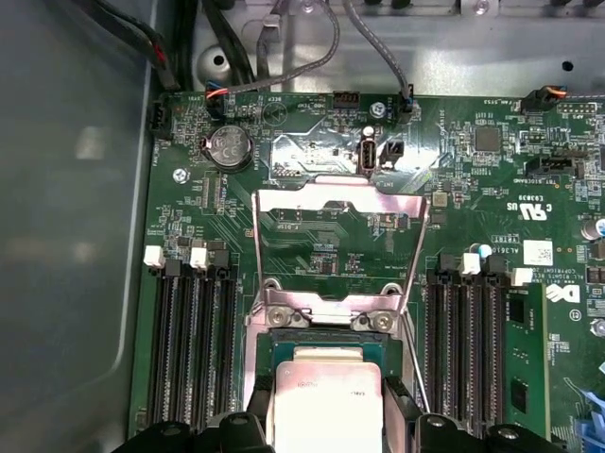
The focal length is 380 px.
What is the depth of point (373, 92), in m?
0.197
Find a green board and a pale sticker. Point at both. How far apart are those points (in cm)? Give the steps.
Green board: at (335, 250), depth ~ 17.5 cm
Pale sticker: at (536, 250), depth ~ 17.1 cm
Offset across the image ~ 9.2 cm
Depth offset = 17.5 - 17.1 = 0.4 cm
Straight-line distance = sqrt(offset across the image**2 + depth offset**2) = sqrt(9.2**2 + 0.4**2) = 9.2 cm
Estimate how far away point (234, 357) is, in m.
0.170
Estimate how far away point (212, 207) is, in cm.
18.1
